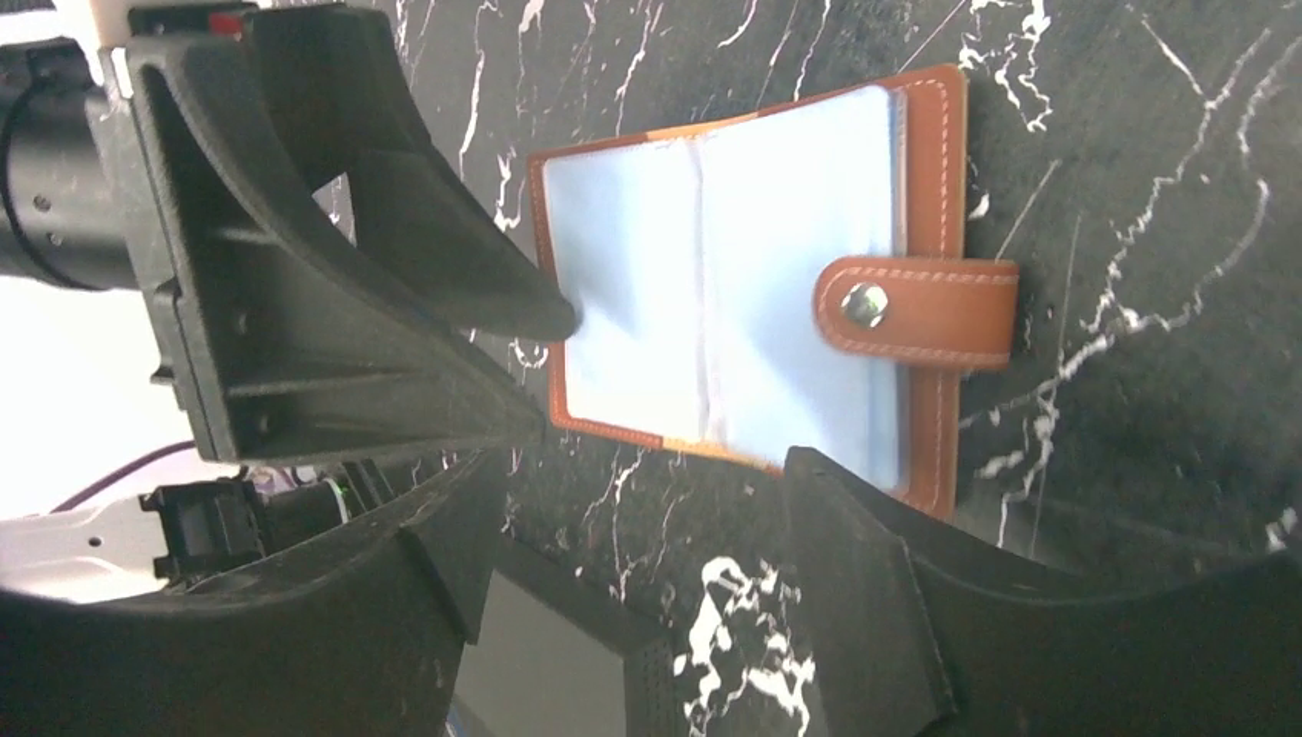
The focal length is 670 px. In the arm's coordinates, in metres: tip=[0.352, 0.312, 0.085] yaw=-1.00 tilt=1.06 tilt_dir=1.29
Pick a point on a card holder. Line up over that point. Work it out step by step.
Card holder: pixel (906, 313)
Spot straight below the gripper: (774, 418)
Offset right in the picture ≈ 0.044 m
Offset up in the picture ≈ 0.032 m
Picture right, in the arm's axes = (cos(yaw), sin(yaw)) = (cos(-1.00), sin(-1.00)) = (0.540, -0.841)
Picture up, in the arm's axes = (-sin(yaw), cos(yaw)) = (0.841, 0.540)
Move = offset right × picture right + offset up × picture up = 0.044 × (0.540, -0.841) + 0.032 × (0.841, 0.540) = (0.051, -0.020) m
Target = tip + move = (0.352, 0.312) + (0.051, -0.020) = (0.403, 0.292) m
Length of the move = √(0.051² + (-0.020)²) = 0.055 m
Lined up before the move (within 0.02 m)? 0.055 ≥ 0.02, so no
